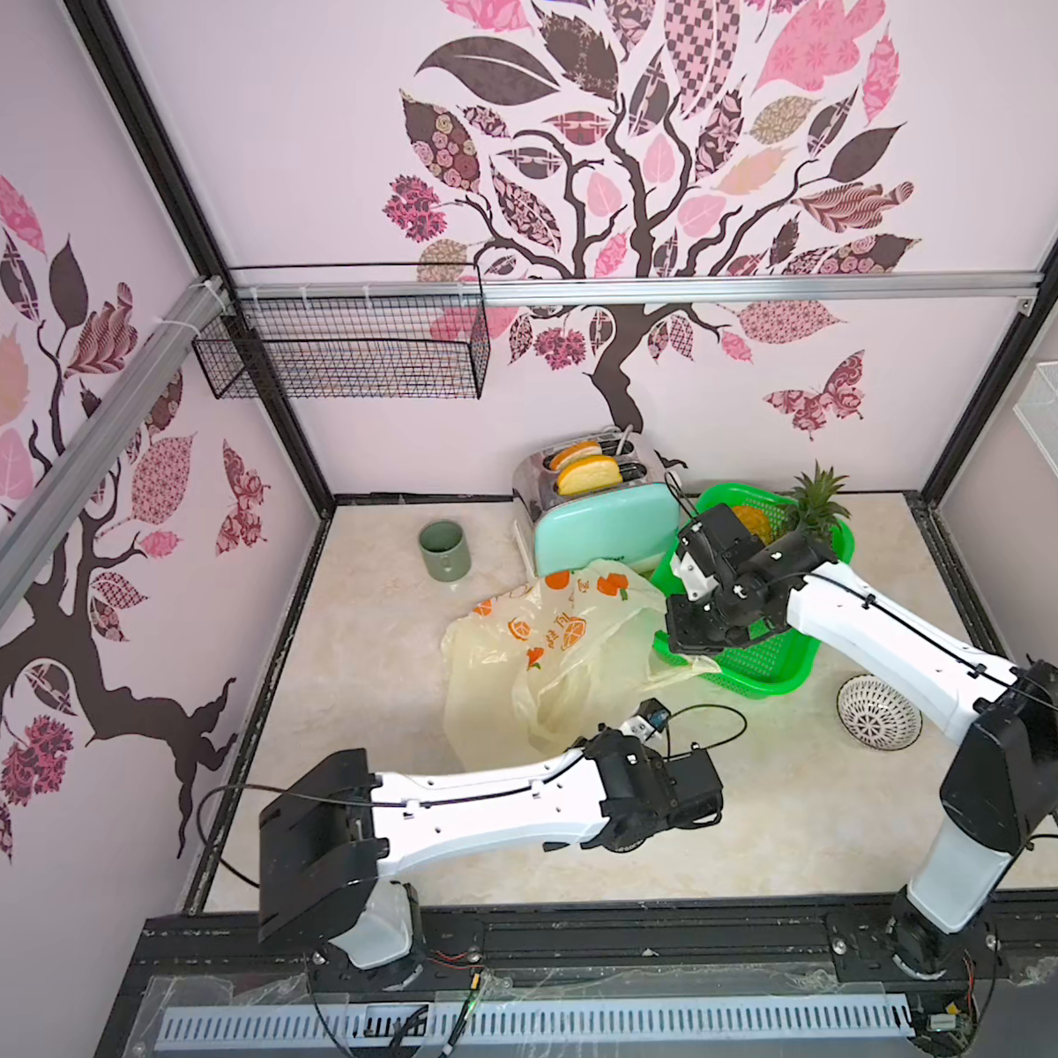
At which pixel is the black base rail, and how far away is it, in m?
(584, 951), 0.763 m
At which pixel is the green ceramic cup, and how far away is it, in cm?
(443, 544), 108.0 cm
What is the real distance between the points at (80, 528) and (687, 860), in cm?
80.8
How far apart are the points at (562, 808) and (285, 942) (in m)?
0.206
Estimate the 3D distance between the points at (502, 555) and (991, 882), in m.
0.833
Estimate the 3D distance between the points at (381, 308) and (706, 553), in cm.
61.8
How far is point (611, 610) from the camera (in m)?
0.927
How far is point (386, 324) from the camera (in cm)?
94.9
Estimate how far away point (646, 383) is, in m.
1.091
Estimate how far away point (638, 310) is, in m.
0.993
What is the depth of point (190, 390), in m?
0.858
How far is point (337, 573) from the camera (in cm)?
112.9
